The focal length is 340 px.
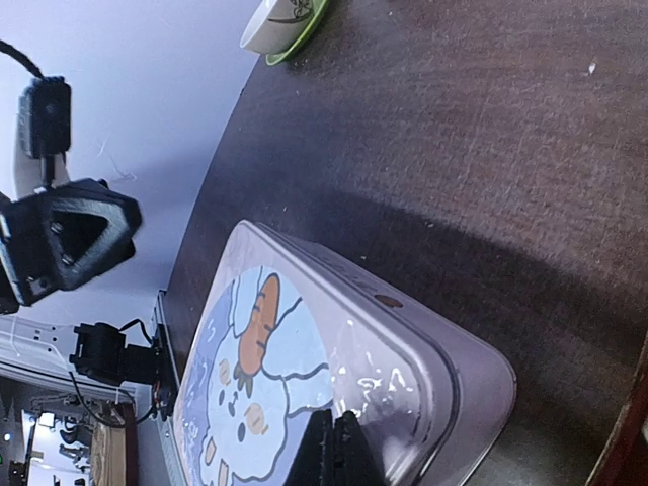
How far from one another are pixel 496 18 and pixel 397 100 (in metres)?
0.088

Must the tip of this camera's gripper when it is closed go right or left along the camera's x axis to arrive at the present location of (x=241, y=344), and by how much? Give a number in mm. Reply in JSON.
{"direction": "left", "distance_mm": 45}

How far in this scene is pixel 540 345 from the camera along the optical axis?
0.352 feet

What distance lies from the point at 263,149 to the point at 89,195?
0.812ft

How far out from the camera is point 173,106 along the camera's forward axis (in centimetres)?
58.2

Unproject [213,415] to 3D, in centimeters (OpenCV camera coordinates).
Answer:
(-6.3, 9.5, 16.4)

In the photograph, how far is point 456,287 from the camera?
146 millimetres

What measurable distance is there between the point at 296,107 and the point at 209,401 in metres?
0.295

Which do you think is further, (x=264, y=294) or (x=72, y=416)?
(x=72, y=416)

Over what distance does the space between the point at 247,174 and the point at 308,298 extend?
1.023 ft

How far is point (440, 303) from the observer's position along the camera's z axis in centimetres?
15.0

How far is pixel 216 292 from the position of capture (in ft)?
0.702

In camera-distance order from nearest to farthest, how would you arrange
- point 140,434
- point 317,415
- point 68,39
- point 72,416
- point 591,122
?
point 317,415 → point 591,122 → point 68,39 → point 140,434 → point 72,416

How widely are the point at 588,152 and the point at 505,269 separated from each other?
0.199ft

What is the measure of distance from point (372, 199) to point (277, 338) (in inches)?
4.31

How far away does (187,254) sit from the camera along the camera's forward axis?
1.796 feet

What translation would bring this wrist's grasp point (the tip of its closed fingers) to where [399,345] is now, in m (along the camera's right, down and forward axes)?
(0.018, -0.026, -0.002)

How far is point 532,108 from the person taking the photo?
0.438 ft

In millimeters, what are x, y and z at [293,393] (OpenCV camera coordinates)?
(-13, 56, 118)

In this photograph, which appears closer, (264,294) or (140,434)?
(264,294)

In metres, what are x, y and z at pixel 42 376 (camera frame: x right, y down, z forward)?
(-0.661, 0.312, 0.555)

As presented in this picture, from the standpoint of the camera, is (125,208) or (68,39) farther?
(68,39)

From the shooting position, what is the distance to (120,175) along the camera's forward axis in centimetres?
56.7

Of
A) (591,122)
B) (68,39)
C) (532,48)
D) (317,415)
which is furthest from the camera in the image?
(68,39)

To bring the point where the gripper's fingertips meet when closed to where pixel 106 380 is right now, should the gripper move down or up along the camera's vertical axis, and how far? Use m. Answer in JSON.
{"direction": "down", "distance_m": 0.156}

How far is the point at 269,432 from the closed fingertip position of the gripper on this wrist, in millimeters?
43

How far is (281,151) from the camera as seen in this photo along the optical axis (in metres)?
0.342
